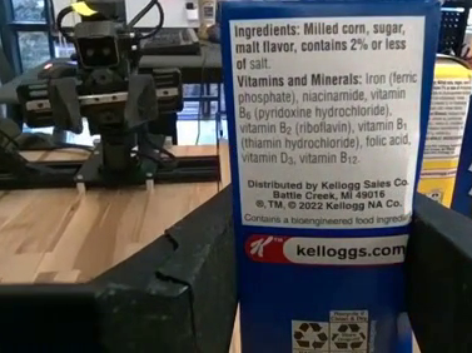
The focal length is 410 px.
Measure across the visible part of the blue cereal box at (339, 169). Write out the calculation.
Actual size ≈ 3.6 cm
Edge pixels: (232, 169), (418, 169)
Size in the image = 418 − 232 = 186 px
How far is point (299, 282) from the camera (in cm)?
8.6
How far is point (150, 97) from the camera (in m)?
0.49
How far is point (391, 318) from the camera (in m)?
0.09
